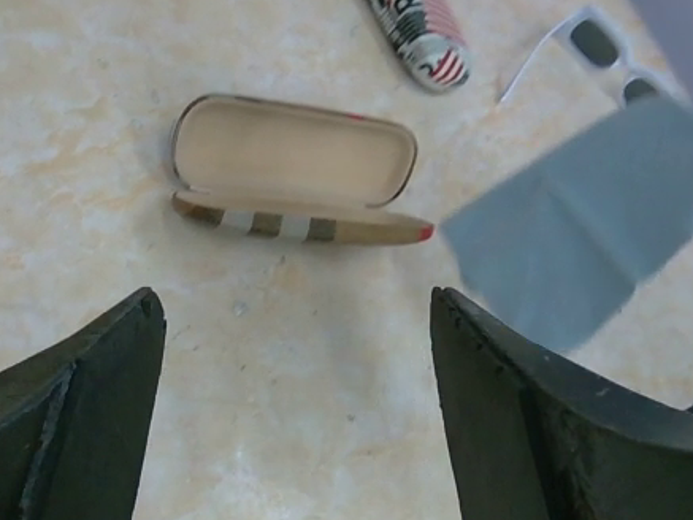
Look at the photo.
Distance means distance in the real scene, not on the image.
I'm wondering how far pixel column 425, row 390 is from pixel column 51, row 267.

0.233 metres

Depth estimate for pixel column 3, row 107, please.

0.329 metres

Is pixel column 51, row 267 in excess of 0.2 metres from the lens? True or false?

true

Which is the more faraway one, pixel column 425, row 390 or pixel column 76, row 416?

pixel column 425, row 390

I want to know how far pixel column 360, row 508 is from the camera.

0.348 metres

